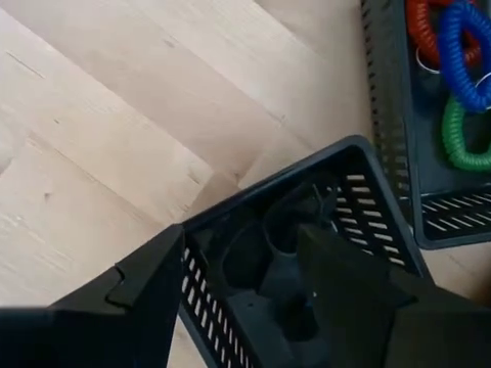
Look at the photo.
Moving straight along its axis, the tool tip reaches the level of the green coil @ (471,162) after 9.5 cm.
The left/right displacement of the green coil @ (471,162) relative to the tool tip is 14.5 cm to the right.
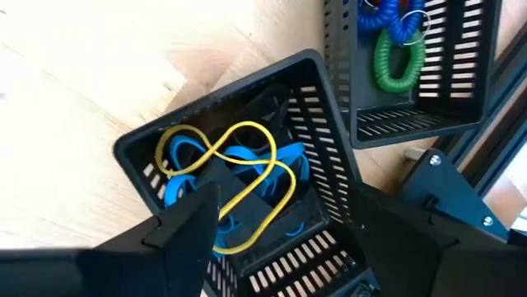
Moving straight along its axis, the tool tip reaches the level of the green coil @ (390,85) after 11.8 cm.
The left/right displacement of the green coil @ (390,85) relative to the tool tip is 9.0 cm to the right.
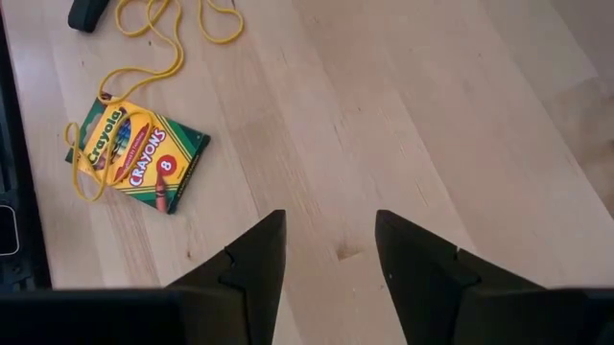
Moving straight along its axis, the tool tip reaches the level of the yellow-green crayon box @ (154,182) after 13.8 cm.
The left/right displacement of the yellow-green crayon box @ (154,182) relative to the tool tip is 13.4 cm to the left.
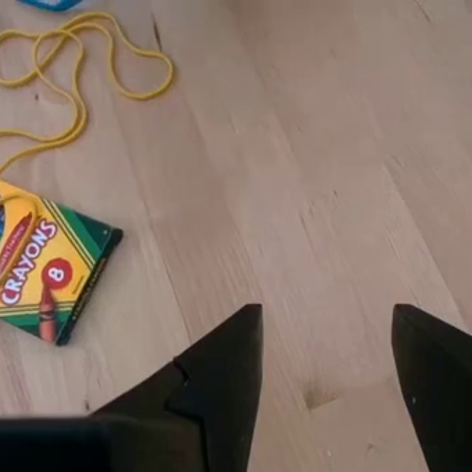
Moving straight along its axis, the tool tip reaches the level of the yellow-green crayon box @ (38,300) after 12.7 cm.
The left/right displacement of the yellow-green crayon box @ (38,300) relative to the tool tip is 15.1 cm to the left.
